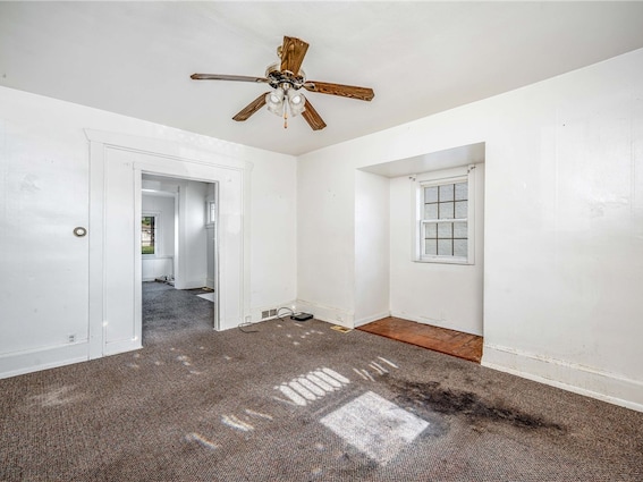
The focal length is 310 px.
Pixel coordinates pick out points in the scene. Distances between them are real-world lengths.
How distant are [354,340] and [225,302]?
187cm

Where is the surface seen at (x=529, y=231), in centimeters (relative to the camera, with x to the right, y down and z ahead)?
(190, -8, 278)

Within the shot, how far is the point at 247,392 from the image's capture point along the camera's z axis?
2548mm

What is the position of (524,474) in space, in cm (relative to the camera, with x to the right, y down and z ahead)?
(110, 126, 164)

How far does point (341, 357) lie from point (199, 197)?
6137 millimetres

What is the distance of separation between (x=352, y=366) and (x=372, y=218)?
7.30 ft

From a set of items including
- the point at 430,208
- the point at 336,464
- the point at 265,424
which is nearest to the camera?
the point at 336,464

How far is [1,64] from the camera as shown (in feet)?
8.14

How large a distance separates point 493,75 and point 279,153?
3150mm

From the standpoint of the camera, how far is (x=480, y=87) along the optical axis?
109 inches

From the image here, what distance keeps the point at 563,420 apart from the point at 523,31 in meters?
2.67

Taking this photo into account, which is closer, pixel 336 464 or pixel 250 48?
pixel 336 464

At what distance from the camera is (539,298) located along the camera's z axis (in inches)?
107

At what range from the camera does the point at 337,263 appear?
4.50 metres

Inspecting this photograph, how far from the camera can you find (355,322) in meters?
4.30

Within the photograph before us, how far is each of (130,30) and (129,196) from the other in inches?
76.4

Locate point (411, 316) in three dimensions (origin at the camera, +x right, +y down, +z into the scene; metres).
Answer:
(1.36, 1.15, 4.64)

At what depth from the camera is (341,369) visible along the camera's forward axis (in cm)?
298

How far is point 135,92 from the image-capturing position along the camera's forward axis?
2.92 metres

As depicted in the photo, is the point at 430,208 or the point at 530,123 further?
the point at 430,208

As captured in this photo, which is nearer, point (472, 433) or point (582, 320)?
point (472, 433)

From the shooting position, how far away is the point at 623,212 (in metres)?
2.32

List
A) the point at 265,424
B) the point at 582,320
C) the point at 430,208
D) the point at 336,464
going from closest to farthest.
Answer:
1. the point at 336,464
2. the point at 265,424
3. the point at 582,320
4. the point at 430,208
